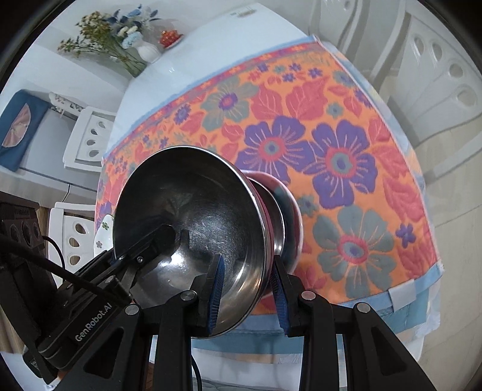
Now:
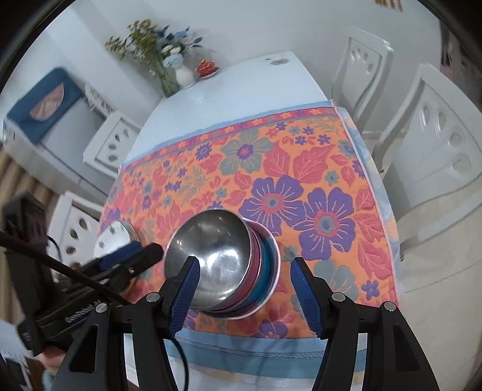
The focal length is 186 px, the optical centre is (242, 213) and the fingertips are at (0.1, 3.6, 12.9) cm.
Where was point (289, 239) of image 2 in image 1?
[301, 186]
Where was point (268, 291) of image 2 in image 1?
[295, 254]
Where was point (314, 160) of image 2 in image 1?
[310, 95]
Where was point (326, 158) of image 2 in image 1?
[323, 91]
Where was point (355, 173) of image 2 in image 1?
[360, 103]
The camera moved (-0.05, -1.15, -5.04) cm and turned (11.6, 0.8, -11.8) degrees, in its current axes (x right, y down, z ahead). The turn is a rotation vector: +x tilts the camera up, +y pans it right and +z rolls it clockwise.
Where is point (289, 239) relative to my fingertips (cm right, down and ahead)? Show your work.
Same point in image 1: (301, 186)
Lens distortion: small
Without the rotation = (301, 186) rotated by (-11.6, -0.8, 11.8) degrees = (298, 236)
Shift in x = 298 - 289 = 9 px, too small to triangulate
Depth by eye ≈ 26.8 cm
Right of the camera ≈ 7.0 cm
Down from the camera ≈ 3.9 cm
From the fingertips = (right, down, depth) - fingertips = (7.0, 3.9, 26.8) - (0.1, 3.6, 12.9) = (6.9, 0.3, 13.9) cm
Between the fingers? no
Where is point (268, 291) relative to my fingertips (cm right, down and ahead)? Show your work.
Same point in image 1: (295, 254)
Lens distortion: too large to triangulate
Depth by eye ≈ 18.2 cm
Right of the camera ≈ 2.7 cm
Down from the camera ≈ 8.3 cm
From the fingertips = (right, down, depth) - fingertips = (2.7, 8.3, 18.2) - (0.1, 3.6, 12.9) = (2.6, 4.7, 5.3) cm
Between the fingers? no
